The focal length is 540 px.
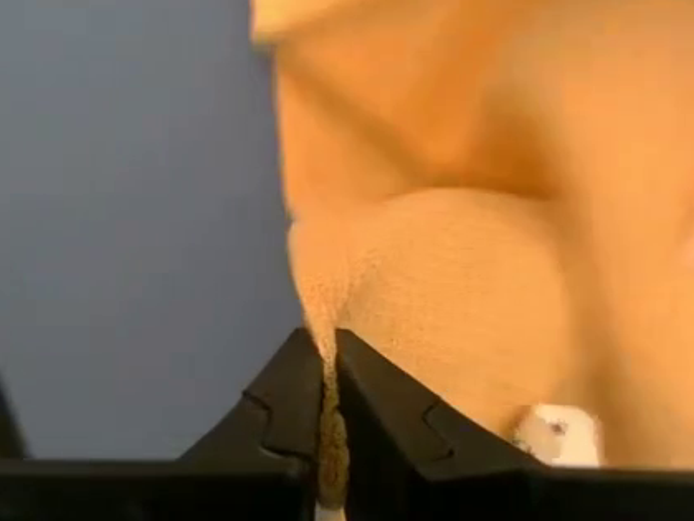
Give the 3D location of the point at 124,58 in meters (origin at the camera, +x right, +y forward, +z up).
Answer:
(-0.124, 0.284, 0.113)

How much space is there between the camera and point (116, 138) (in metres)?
0.276

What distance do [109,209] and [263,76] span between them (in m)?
0.107

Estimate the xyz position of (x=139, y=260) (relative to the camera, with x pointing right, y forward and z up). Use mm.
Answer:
(-107, 264, 0)

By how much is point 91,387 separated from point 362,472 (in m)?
0.221

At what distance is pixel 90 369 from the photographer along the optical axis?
10.07 inches

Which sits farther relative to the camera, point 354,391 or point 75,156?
point 75,156

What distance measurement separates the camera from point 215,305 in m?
0.257

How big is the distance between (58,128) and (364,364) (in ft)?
0.882

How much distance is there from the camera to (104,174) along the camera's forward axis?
0.273 m

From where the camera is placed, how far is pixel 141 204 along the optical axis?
0.269 m

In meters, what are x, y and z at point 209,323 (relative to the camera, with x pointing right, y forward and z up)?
(-0.068, 0.255, -0.031)

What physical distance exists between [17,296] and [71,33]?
0.506ft

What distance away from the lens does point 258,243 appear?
26.0 cm

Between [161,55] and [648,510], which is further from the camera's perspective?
[161,55]

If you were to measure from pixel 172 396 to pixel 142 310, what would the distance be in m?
0.045

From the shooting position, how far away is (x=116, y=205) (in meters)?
0.270

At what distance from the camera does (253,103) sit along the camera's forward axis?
273mm

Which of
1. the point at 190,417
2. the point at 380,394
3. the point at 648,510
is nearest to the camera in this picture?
the point at 648,510

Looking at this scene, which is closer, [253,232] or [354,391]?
[354,391]

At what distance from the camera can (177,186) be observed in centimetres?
26.9

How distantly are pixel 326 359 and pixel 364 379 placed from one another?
0.011 metres

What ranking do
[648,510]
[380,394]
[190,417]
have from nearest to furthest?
[648,510]
[380,394]
[190,417]
